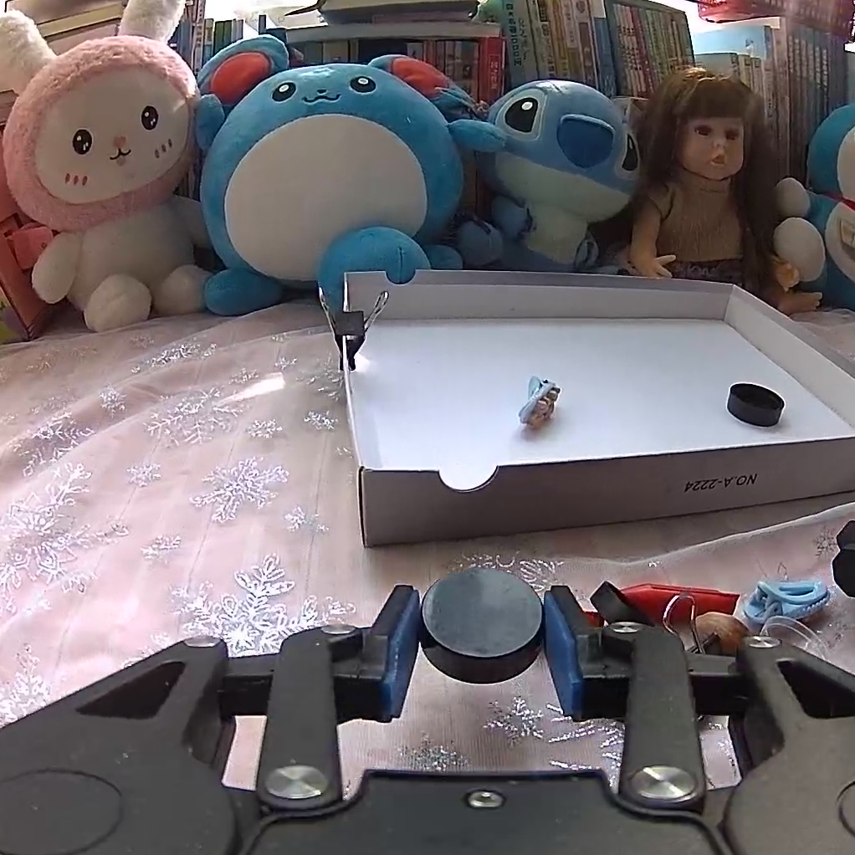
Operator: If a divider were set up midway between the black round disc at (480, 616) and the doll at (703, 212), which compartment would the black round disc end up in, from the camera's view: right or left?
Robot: Left.
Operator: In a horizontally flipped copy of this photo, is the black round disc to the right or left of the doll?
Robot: Right.
